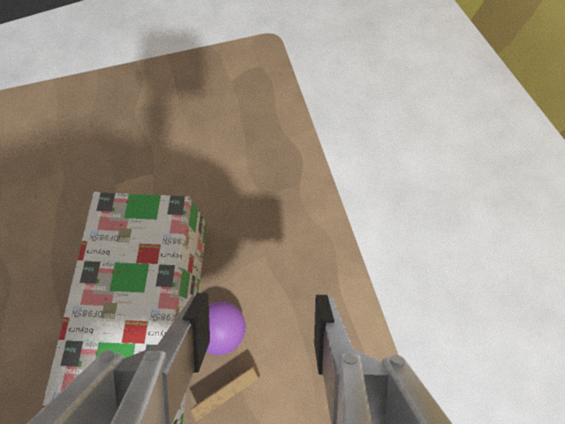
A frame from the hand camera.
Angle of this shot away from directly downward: 19 deg
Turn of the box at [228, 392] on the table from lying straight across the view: 32 deg
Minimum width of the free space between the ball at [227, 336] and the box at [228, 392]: 18 mm
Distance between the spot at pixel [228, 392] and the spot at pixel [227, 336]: 41 mm
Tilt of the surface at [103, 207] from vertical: 90 deg
